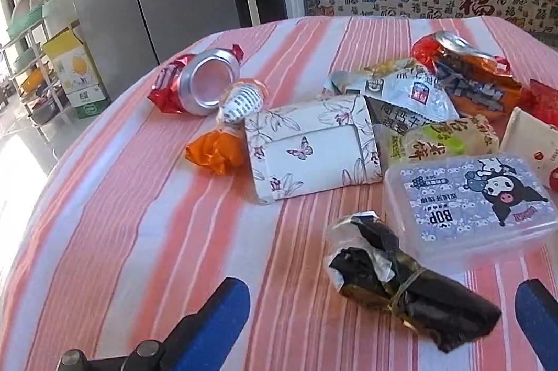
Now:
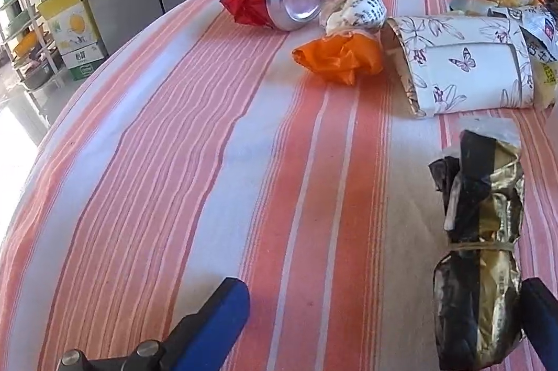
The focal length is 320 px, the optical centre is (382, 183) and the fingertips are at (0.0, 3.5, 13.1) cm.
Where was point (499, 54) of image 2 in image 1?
[339, 136]
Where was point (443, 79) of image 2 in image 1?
[280, 169]
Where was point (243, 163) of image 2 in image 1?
[147, 239]
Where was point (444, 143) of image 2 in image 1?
[277, 228]
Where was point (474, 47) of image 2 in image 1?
[312, 135]
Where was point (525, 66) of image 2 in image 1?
[368, 144]
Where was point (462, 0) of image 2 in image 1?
[341, 73]
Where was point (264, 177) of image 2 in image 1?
[156, 253]
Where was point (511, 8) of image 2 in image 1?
[374, 79]
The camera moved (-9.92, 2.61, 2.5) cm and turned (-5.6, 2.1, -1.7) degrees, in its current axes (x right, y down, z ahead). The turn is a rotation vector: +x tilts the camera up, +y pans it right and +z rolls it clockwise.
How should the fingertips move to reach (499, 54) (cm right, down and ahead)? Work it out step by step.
Match in image 1: (339, 136)
Lens distortion: too large to triangulate
Depth by eye ≈ 16.4 cm
Right of the camera ≈ 6.7 cm
Down from the camera ≈ -7.5 cm
From the fingertips = (right, down, depth) - fingertips = (6.7, -7.5, 16.4) - (0.0, 3.5, 13.1) = (6.7, -11.0, 3.3) cm
Would closing now pinch that exact spot? no
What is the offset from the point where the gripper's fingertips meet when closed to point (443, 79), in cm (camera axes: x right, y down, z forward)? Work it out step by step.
Match in image 1: (280, 169)
Lens distortion: small
Corrected for the turn = (280, 169) rotated by (5.6, -2.1, 1.7) degrees = (267, 134)
Disparity in x = 267 - 443 = -176 px
Pixels from centre = 267 - 382 = -115 px
Depth = (focal length × move right - pixels from centre × move ahead) / disparity = (320 × (-9.92) - (-115) × 2.5) / (-176) = (-3174.4 - (-287.5)) / (-176) = -2886.9 / (-176) = 16.4 cm
Right of the camera ≈ 3.3 cm
Down from the camera ≈ -5.7 cm
From the fingertips = (right, down, depth) - fingertips = (3.3, -5.7, 16.4) - (0.0, 3.5, 13.1) = (3.3, -9.2, 3.3) cm
Would closing now pinch that exact spot? no
